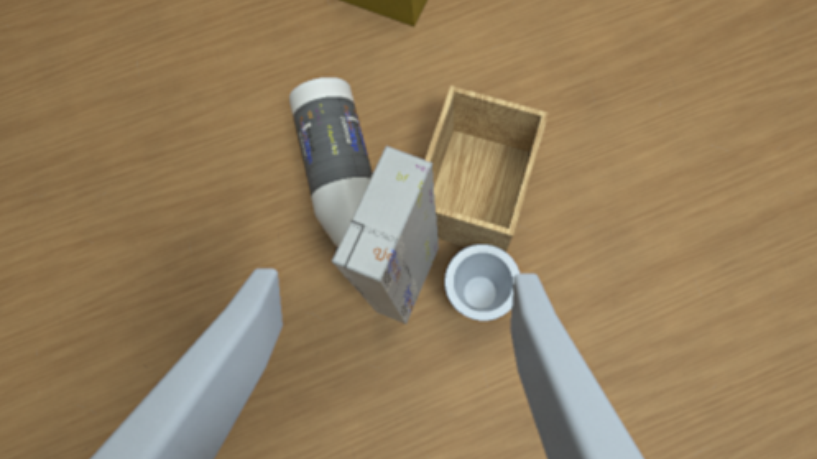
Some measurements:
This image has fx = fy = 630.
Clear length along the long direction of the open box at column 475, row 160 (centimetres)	7.9 centimetres
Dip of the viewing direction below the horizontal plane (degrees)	75 degrees
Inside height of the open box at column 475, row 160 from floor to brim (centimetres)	6.4 centimetres
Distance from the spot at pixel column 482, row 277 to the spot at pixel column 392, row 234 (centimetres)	17.6 centimetres
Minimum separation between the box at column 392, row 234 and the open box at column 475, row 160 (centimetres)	0.5 centimetres
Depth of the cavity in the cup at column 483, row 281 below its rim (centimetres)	4.3 centimetres
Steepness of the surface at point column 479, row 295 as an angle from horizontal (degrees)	1 degree
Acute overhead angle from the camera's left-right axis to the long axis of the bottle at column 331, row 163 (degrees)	75 degrees
